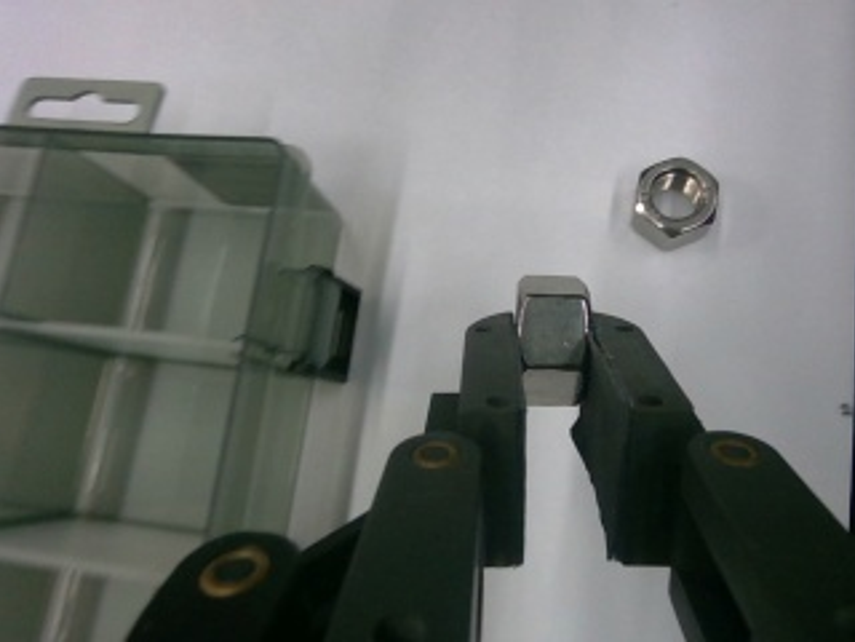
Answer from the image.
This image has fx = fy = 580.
- Tell me how far into the scene the nut seen at 677,191 sits, measured from the camera.
A: 282 millimeters
B: 91 millimeters
C: 160 millimeters
- C
- For a 43 millimeters opening, is the nut seen at 677,191 narrow enough?
A: Yes
B: No
- A
